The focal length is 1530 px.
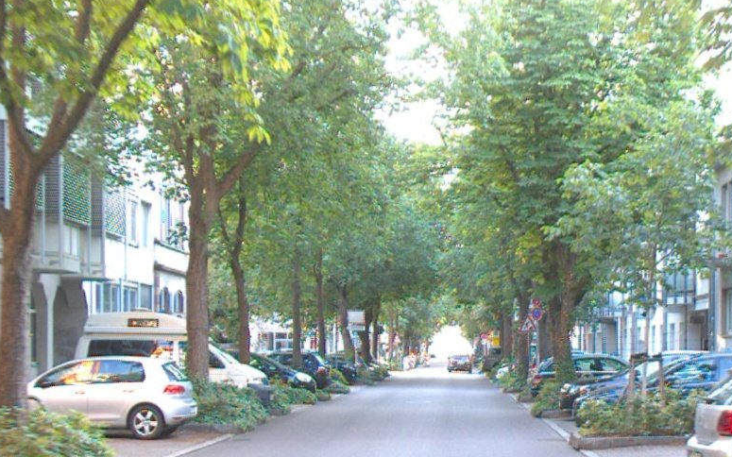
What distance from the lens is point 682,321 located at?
59086 millimetres

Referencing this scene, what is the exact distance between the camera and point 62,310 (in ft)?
155

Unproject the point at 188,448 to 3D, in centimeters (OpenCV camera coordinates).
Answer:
(-307, 362, 2649)

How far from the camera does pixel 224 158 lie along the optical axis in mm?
34377

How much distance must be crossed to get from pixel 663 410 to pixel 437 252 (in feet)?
178

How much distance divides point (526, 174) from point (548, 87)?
4.51 meters

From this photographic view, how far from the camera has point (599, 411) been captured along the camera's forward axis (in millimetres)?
25603

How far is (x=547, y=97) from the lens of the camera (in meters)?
37.8

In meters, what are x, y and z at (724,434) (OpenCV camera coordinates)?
(3.47, 1.90, 14.49)

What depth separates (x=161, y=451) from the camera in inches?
1007

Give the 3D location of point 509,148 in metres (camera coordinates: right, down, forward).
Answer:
(3.64, -1.92, 38.76)

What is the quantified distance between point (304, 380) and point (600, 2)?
3307 cm

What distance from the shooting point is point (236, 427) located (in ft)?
103

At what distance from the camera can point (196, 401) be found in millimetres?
29850

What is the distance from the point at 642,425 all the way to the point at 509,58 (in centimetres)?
1427

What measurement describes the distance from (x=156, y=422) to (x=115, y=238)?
683 inches

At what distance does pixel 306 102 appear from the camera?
105 feet

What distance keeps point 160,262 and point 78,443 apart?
38.7m
